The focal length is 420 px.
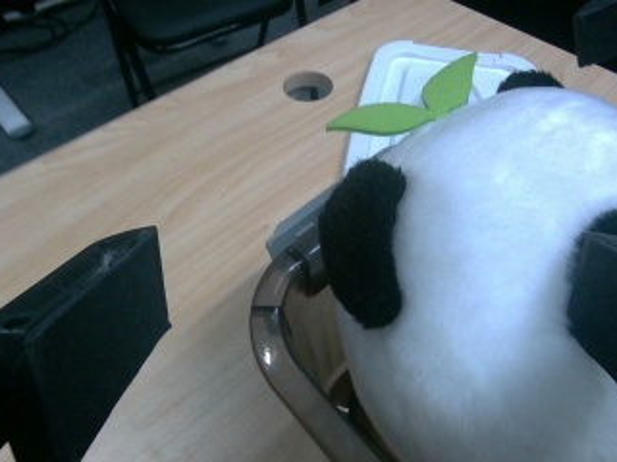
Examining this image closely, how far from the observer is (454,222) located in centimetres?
10.1

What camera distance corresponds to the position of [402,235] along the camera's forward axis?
4.17 inches

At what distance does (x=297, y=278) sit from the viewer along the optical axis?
15.1 centimetres

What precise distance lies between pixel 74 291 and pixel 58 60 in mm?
1852

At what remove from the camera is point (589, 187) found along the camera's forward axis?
3.90 inches

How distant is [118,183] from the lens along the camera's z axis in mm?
346

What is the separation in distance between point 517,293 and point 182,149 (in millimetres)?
327

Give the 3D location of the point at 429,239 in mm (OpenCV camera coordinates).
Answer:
(30, 2, 102)

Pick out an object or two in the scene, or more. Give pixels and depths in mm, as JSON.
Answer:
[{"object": "green leaf", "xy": [390, 118], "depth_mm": 143}]

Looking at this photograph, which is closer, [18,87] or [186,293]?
[186,293]

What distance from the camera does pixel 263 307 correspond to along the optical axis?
13.9 cm

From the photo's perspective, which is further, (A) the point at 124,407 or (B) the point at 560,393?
(A) the point at 124,407

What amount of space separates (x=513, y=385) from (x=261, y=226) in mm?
243

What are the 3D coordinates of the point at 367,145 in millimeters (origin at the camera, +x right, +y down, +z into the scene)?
(50, -72, 351)

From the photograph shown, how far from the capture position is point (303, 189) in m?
0.336

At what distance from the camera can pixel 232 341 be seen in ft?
0.869

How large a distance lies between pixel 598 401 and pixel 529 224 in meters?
0.041

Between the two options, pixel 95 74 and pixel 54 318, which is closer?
pixel 54 318
